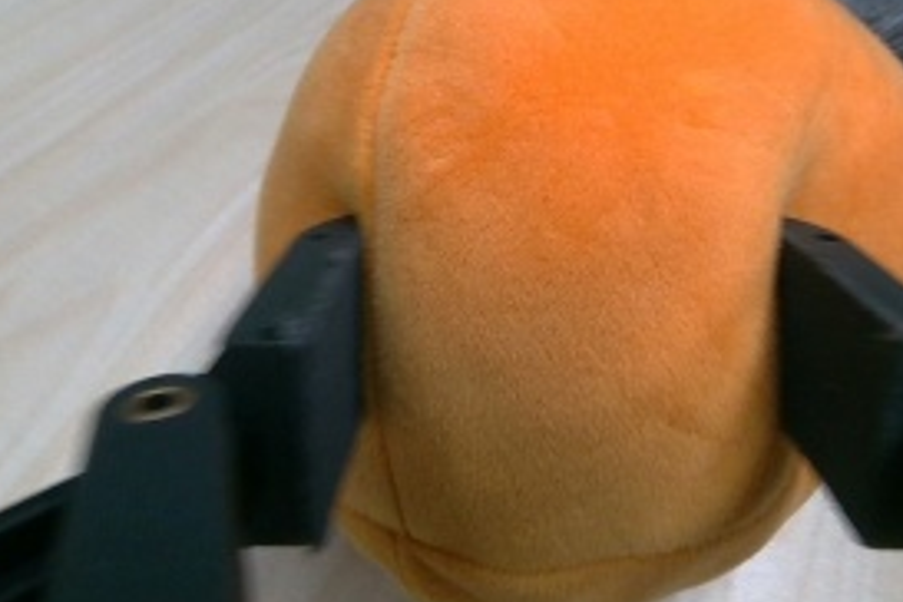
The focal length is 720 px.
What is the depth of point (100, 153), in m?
0.212
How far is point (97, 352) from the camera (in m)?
0.167
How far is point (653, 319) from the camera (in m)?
0.081
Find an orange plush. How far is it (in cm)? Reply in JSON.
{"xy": [593, 120], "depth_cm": 8.4}
